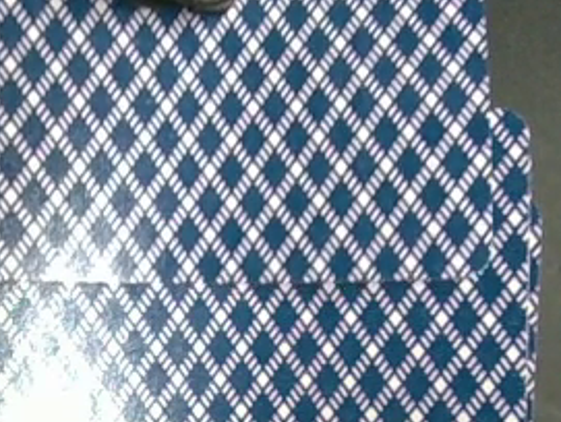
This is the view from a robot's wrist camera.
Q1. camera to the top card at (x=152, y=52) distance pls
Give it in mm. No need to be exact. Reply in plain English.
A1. I'd estimate 76 millimetres.

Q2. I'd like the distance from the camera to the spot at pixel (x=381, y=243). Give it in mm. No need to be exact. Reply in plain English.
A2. Looks like 76 millimetres.

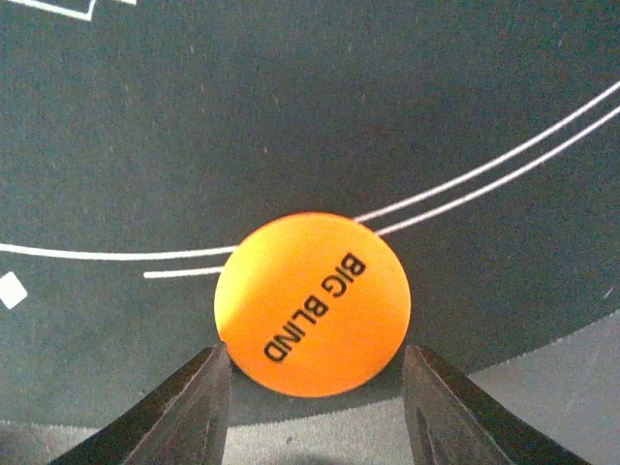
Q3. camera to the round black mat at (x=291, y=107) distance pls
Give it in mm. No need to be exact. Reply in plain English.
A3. I'd estimate 87 millimetres.

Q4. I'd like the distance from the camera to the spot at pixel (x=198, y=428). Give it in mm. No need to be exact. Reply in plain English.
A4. Looks like 74 millimetres.

